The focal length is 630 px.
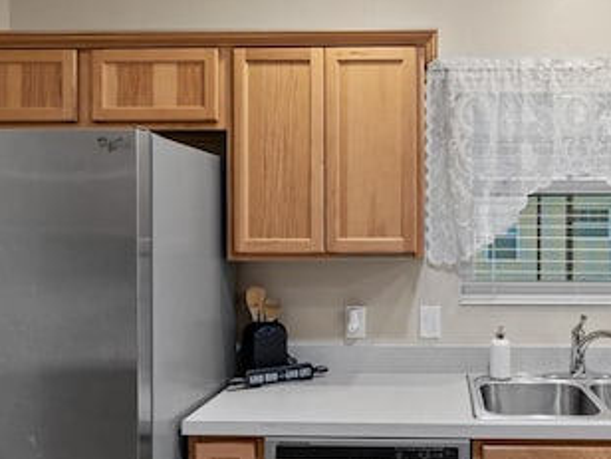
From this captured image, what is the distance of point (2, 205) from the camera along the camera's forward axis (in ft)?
5.82

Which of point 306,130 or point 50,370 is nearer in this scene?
point 50,370

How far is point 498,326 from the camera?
2.43 m

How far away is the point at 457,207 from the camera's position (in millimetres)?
2405

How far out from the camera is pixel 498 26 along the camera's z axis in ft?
7.95

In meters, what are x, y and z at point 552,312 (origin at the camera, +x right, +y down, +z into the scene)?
(0.99, 0.33, 2.39)

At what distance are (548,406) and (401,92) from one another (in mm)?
1284

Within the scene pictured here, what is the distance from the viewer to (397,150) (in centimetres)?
220

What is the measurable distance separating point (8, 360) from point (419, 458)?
111 cm

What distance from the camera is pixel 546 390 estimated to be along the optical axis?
2261 mm

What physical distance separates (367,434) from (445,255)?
2.84 ft

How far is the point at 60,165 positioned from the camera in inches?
69.3

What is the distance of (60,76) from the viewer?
2433 millimetres

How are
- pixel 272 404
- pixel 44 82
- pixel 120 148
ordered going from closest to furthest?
1. pixel 120 148
2. pixel 272 404
3. pixel 44 82

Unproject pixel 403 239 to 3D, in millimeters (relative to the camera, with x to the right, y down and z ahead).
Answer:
(350, 35, 2194)

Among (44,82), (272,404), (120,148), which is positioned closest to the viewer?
(120,148)

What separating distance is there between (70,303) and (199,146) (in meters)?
0.93

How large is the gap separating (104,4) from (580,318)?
2.29m

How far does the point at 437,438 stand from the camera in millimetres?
1790

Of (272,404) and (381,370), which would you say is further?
(381,370)

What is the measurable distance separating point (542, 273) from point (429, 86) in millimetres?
877

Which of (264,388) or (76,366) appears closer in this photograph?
(76,366)

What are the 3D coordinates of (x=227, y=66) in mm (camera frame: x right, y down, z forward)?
(-261, -576, 2330)
